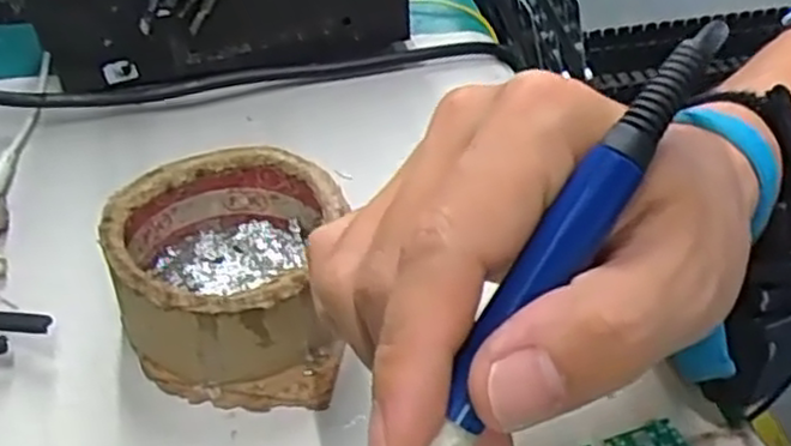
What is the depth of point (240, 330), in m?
0.278
